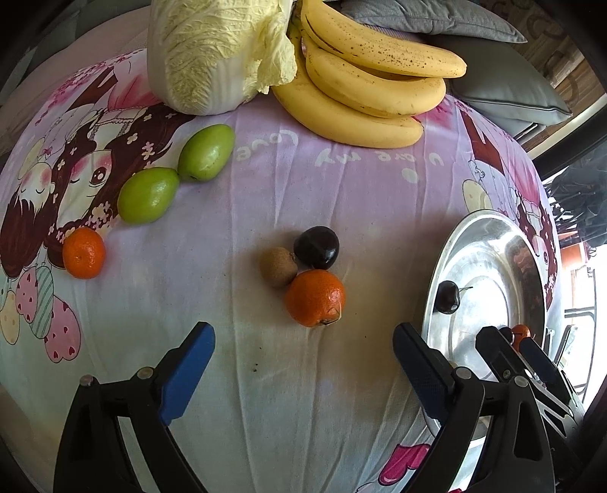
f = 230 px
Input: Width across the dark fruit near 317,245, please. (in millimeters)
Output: Approximately 28 mm.
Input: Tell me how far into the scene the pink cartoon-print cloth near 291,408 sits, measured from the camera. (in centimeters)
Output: Approximately 14.1 cm.
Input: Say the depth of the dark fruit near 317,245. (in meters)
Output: Approximately 0.152 m.
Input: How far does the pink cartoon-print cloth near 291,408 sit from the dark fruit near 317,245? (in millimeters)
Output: Approximately 116 mm.
